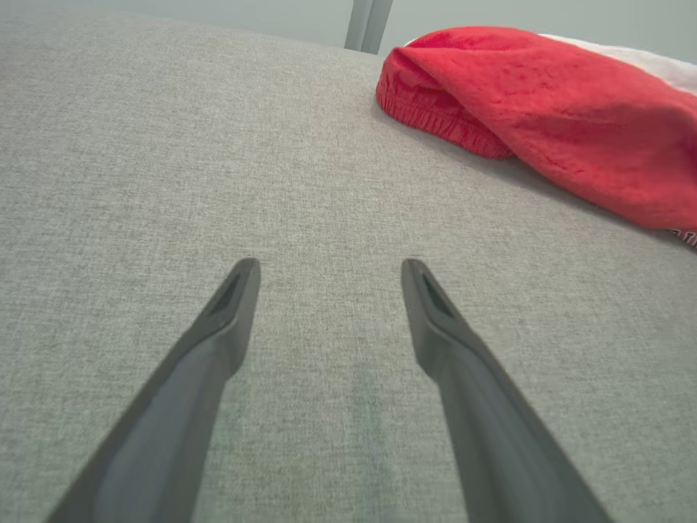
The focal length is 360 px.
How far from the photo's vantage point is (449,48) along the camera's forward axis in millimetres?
228

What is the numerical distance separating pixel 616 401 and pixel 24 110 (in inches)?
12.99

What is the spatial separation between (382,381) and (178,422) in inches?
3.59

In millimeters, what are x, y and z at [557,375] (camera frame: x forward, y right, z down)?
(162, 91, 50)

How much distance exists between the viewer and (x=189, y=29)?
0.29 meters

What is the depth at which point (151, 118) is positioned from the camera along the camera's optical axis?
0.19 meters

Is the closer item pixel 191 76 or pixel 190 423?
pixel 190 423

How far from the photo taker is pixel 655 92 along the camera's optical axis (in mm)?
199

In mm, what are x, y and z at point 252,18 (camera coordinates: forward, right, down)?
(585, -166, -423)

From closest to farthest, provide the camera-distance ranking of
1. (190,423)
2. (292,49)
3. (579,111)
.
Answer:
(190,423)
(579,111)
(292,49)

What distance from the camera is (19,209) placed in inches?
5.41

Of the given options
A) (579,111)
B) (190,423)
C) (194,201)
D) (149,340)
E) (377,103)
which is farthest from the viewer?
(377,103)

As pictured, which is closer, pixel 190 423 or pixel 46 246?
pixel 190 423

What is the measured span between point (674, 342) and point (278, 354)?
20.6cm

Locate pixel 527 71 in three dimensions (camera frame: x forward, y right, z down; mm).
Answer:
(208, 104, -111)

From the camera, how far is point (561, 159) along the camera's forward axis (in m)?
0.22

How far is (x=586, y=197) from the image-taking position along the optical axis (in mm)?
240

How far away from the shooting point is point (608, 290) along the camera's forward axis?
201 mm

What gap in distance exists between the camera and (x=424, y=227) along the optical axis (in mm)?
192

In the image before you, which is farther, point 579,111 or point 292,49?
point 292,49

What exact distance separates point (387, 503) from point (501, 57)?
9.21 inches

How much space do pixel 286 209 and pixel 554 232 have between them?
0.522 ft

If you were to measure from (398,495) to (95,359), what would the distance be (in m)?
0.11
